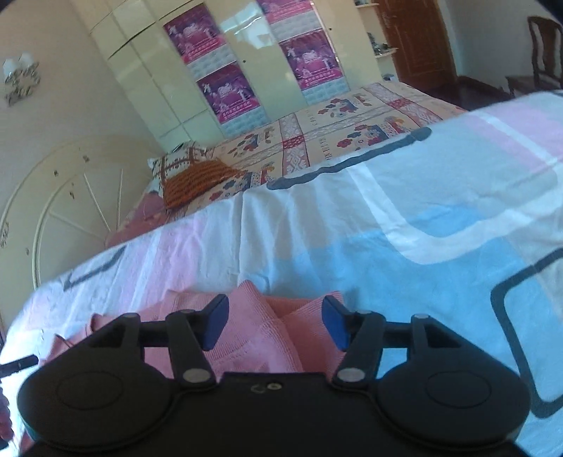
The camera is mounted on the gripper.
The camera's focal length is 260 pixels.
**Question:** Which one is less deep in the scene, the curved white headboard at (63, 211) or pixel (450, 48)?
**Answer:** curved white headboard at (63, 211)

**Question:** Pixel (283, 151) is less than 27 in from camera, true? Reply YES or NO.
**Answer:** NO

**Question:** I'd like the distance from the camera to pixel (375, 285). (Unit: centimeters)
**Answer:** 18.8

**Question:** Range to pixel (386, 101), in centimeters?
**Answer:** 116.2

